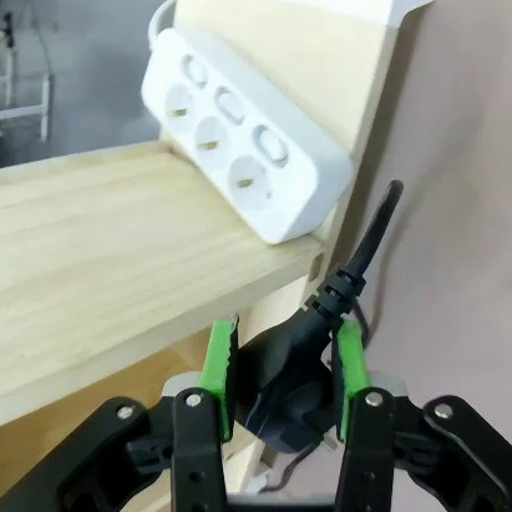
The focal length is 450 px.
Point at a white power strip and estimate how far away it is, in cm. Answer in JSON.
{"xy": [278, 168], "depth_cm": 26.7}
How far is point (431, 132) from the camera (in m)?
0.290
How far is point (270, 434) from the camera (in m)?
0.136
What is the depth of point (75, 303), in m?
0.206
